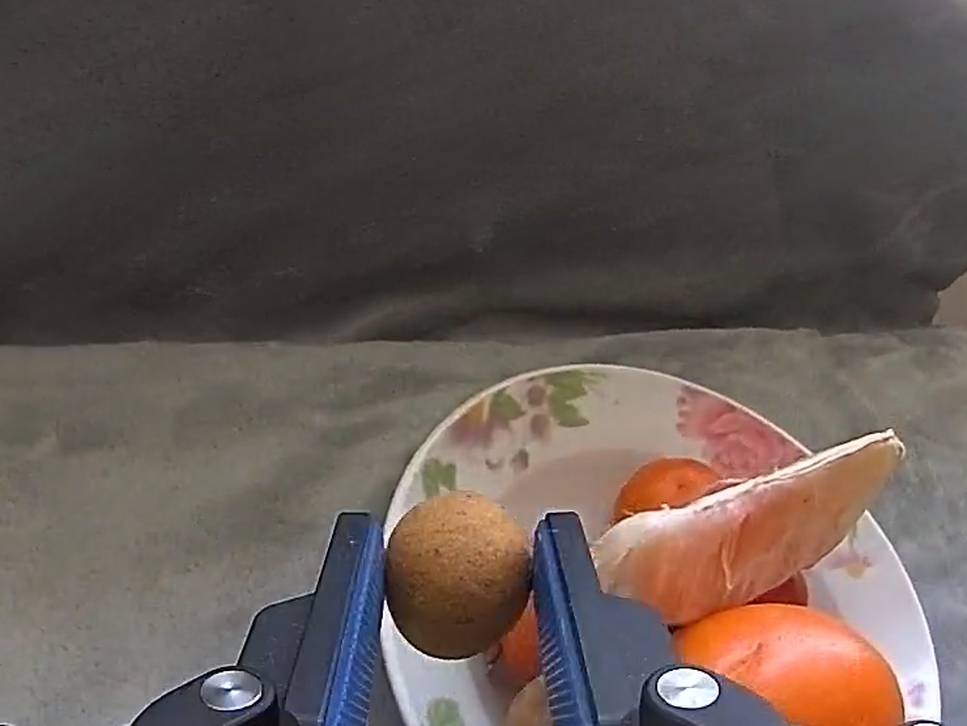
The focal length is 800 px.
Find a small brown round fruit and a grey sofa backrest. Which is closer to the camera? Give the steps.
Small brown round fruit: at (456, 555), depth ≈ 11.9 cm
Grey sofa backrest: at (318, 17), depth ≈ 21.2 cm
Depths: 11.9 < 21.2
Answer: small brown round fruit
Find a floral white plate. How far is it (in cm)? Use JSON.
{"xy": [542, 442], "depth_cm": 24.1}
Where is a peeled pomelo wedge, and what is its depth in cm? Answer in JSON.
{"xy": [710, 555], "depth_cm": 17.4}
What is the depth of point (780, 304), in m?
0.387
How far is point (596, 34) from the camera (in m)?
0.248
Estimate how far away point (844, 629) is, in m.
0.167
